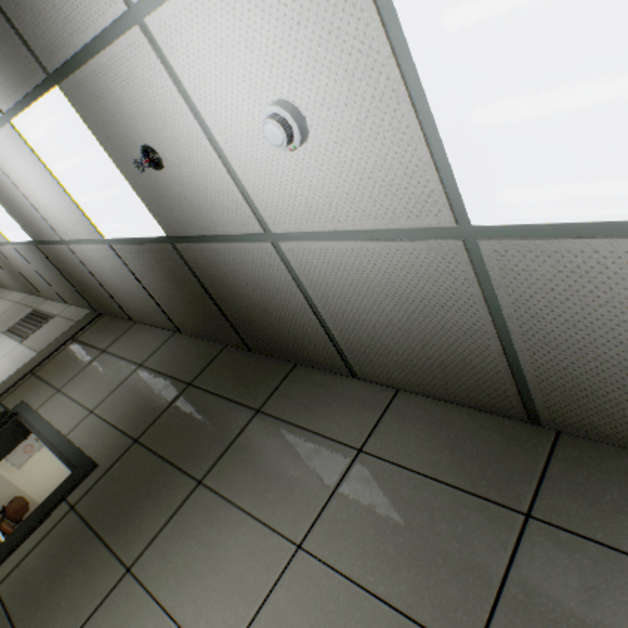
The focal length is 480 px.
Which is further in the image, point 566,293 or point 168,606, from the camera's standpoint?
point 168,606

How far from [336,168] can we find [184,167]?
3.04 ft

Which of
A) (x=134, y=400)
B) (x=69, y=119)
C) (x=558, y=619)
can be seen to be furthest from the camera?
(x=134, y=400)

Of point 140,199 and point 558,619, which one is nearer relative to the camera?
point 558,619

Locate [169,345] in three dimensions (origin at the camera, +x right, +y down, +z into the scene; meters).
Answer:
(-1.21, 0.24, 4.15)

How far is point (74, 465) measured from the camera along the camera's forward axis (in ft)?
11.1

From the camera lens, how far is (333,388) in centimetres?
277

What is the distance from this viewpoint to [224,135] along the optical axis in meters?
1.86

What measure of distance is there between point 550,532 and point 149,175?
2387 millimetres

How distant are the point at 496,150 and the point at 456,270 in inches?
19.6

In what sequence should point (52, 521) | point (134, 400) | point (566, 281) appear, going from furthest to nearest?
point (134, 400) > point (52, 521) > point (566, 281)

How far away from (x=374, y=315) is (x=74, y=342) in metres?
4.19

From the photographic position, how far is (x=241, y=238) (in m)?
2.39

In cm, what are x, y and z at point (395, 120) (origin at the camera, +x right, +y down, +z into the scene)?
(24, -56, 132)

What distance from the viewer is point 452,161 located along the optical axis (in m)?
1.30

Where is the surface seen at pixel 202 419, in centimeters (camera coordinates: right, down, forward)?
(-69, 65, 314)

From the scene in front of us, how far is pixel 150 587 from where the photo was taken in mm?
2354

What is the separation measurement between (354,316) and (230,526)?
115 cm

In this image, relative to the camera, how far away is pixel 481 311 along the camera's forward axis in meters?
1.67

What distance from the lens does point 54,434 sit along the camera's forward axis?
385 cm

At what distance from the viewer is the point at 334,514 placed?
2.16 meters

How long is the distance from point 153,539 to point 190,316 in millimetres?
1596

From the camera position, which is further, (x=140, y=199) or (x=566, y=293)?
(x=140, y=199)
